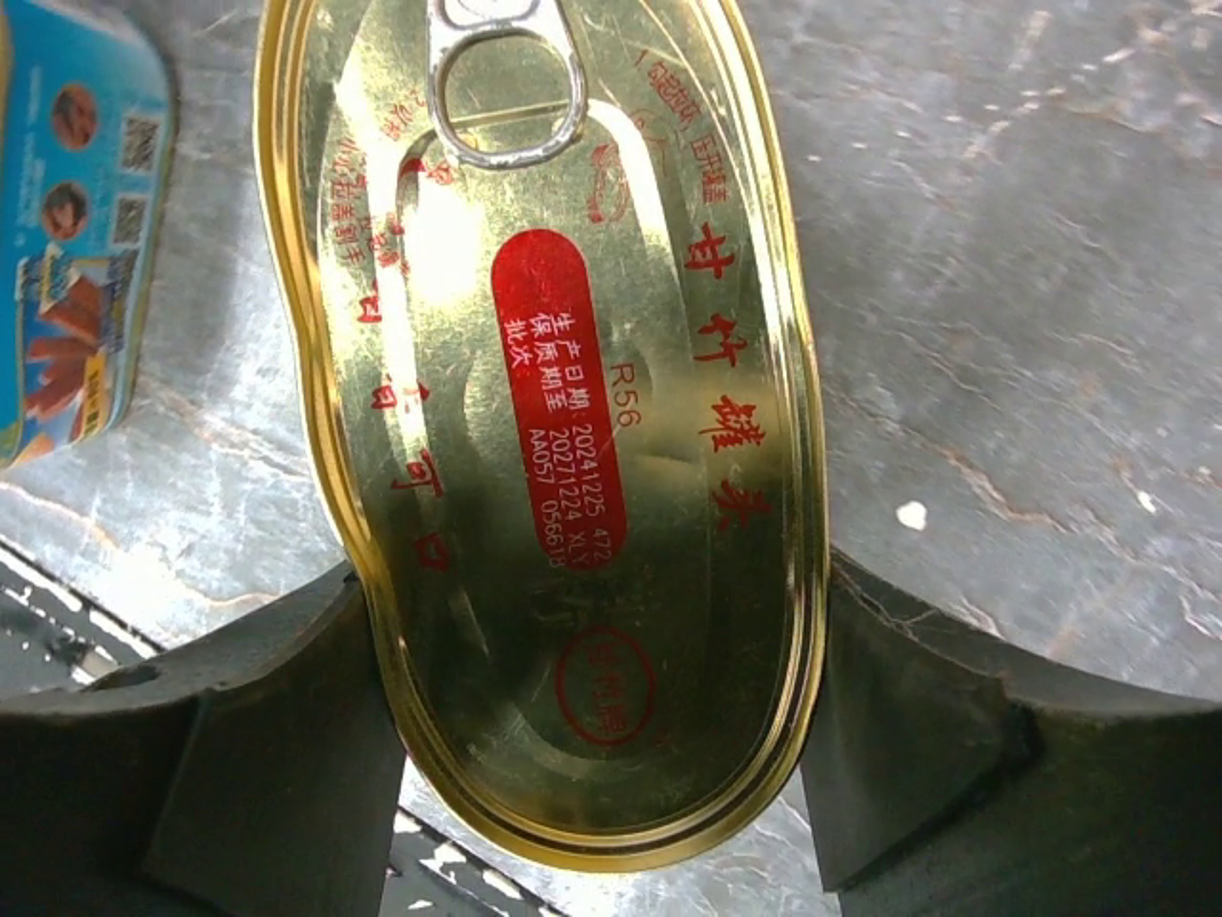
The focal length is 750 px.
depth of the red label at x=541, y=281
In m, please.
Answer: About 0.104 meters from the camera.
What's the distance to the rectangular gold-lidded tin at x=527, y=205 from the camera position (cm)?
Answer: Depth: 10.3 centimeters.
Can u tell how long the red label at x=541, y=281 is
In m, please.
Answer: It's 0.049 meters long.
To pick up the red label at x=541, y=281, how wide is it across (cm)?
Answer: Somewhere near 1.4 centimeters.
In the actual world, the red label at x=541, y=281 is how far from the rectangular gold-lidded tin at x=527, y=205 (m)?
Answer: That's roughly 0.010 meters.
